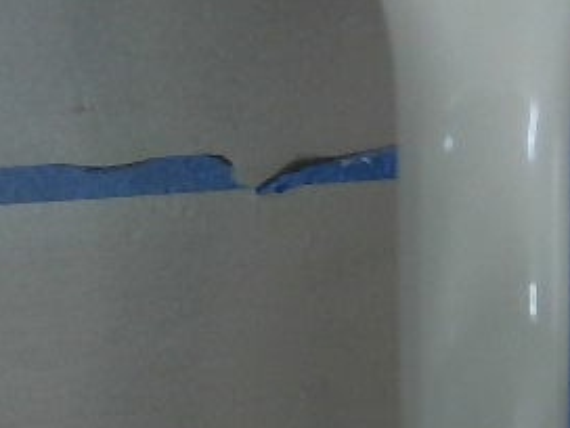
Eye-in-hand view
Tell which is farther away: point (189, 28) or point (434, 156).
point (189, 28)
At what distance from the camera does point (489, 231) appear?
13.0cm
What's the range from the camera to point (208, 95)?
21.9cm
